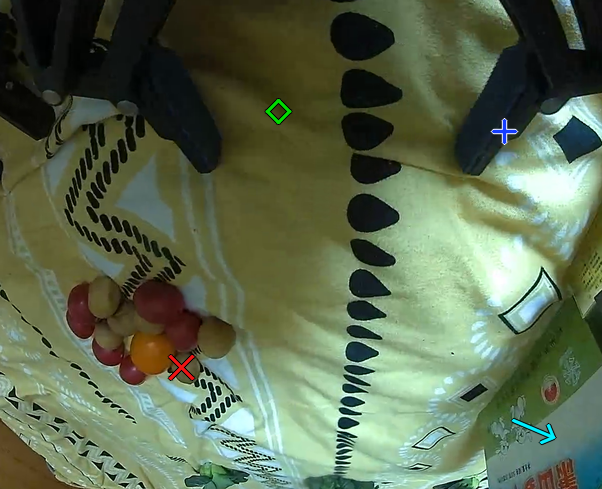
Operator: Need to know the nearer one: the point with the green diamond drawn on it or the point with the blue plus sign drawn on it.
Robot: The point with the blue plus sign drawn on it.
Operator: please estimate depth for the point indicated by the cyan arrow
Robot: 11 centimeters.
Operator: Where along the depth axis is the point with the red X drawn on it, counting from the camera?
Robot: 21 centimeters.
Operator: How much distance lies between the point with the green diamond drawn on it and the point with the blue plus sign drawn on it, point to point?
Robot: 7 centimeters.
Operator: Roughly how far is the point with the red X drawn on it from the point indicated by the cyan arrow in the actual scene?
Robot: 26 centimeters.
